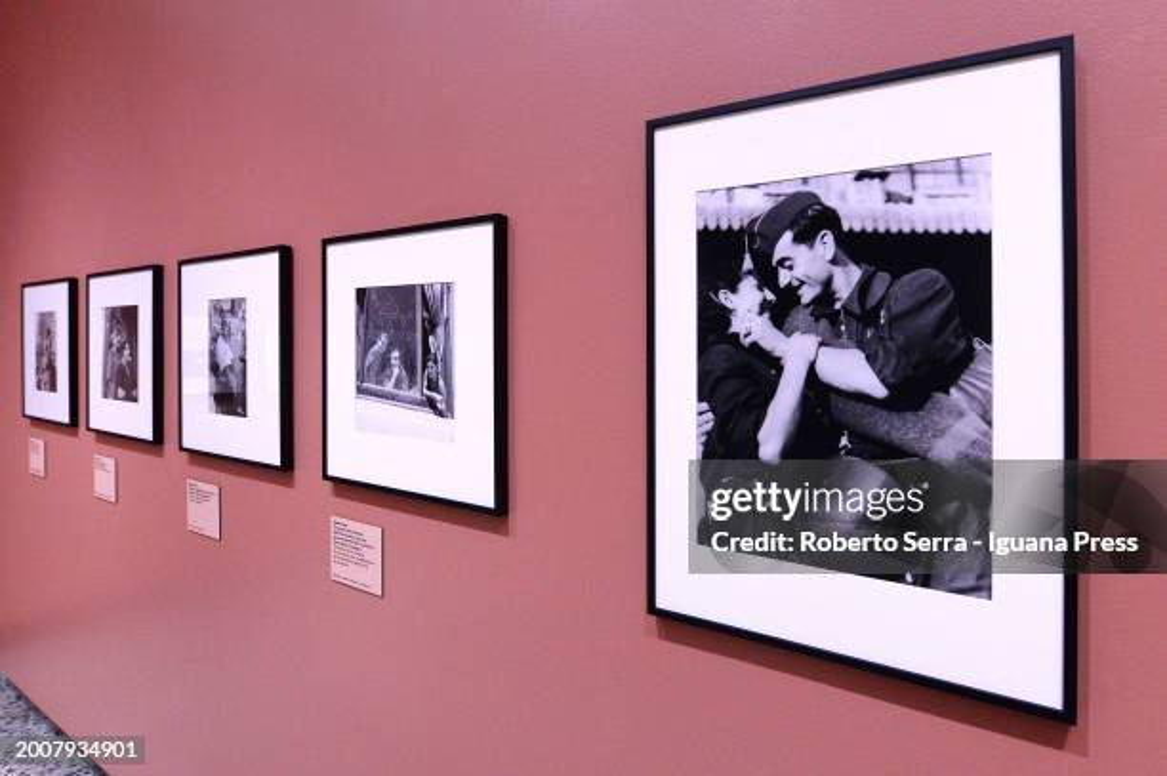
**Which has the larger depth value, the point at column 862, row 35 or the exhibition label card at pixel column 357, row 555? Answer in a sentence.**
The exhibition label card at pixel column 357, row 555 lies farther out.

**Which has the larger depth value, the black picture frame at pixel column 1068, row 357 or the point at column 655, row 267? Answer in a sentence.**
The point at column 655, row 267 lies farther out.

**Which has the larger depth value, the point at column 626, row 176 or the point at column 1030, row 193? Answer in a sentence.**
The point at column 626, row 176 lies farther out.

**What's the straight distance from the exhibition label card at pixel column 357, row 555 over to the black picture frame at pixel column 1068, row 357? In metres, please. Round it. Answer in a sentence.**
I'd say 1.5 meters.

